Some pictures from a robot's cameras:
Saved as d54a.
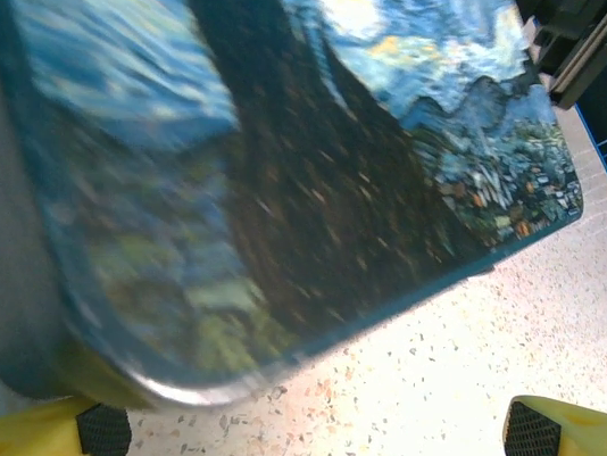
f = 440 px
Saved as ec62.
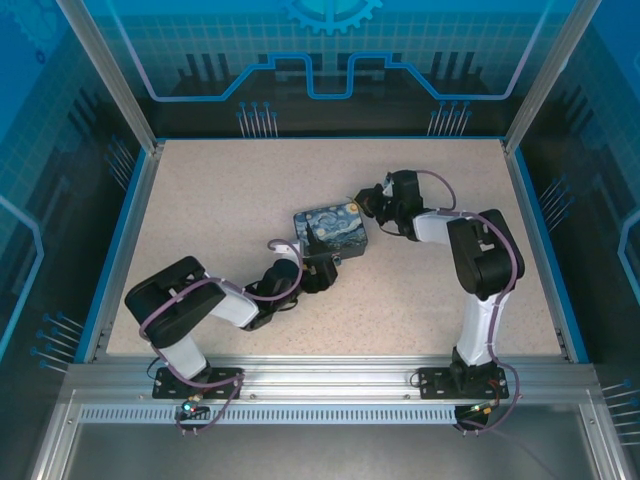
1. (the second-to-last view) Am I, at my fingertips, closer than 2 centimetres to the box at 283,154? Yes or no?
No.
